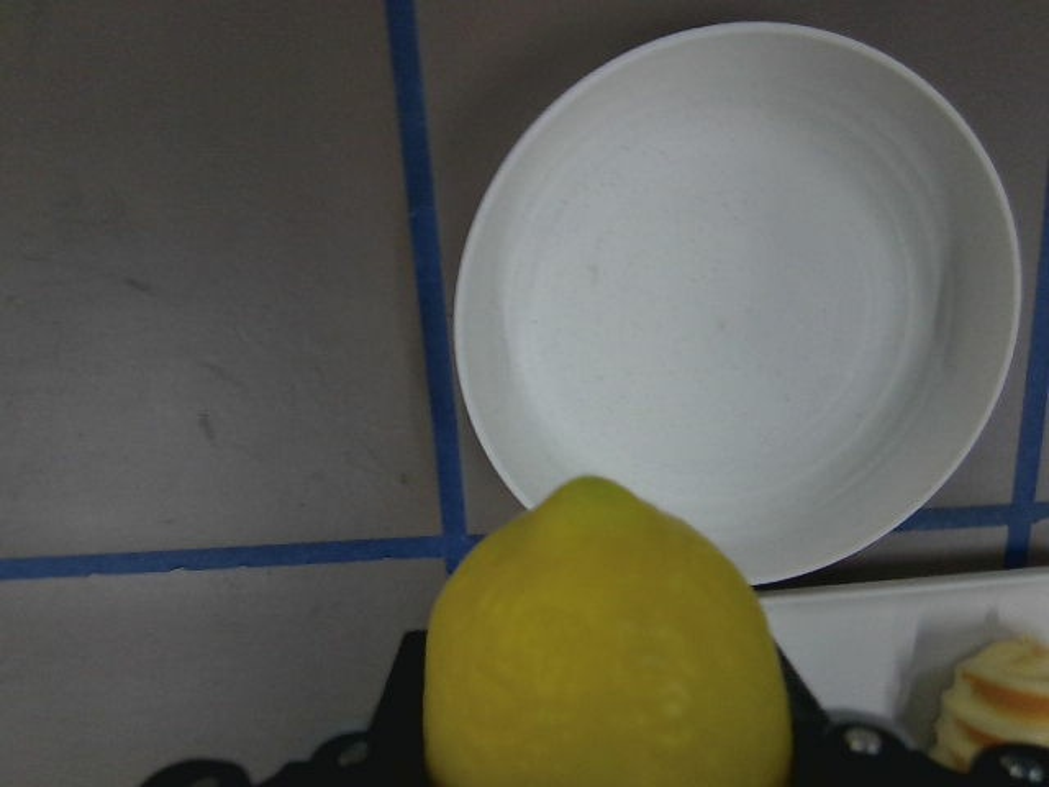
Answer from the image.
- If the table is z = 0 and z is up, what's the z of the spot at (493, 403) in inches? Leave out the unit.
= 0.8
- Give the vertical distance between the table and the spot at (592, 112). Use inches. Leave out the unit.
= 0.6
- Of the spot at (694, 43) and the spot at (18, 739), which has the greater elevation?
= spot at (694, 43)
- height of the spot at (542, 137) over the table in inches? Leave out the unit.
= 0.9
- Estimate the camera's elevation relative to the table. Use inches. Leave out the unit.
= 11.2
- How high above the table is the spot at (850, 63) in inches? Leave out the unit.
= 0.9
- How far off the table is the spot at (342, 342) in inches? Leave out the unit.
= 0.0
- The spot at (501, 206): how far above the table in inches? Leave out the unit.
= 0.8
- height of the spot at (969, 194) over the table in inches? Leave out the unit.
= 0.7
